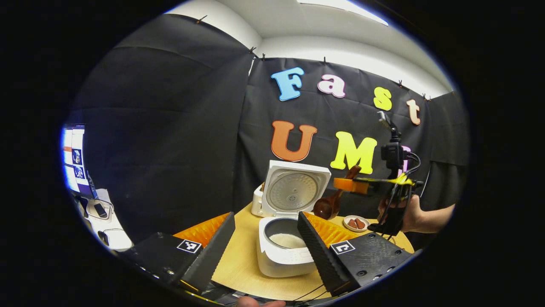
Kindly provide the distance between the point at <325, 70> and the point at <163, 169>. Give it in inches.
Around 52.0 inches
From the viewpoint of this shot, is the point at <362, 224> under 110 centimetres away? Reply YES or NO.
YES
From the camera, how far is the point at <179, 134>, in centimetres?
Around 56.3 centimetres
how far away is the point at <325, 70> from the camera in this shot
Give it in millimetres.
Around 821 millimetres
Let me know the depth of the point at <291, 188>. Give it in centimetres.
Around 43.9 centimetres
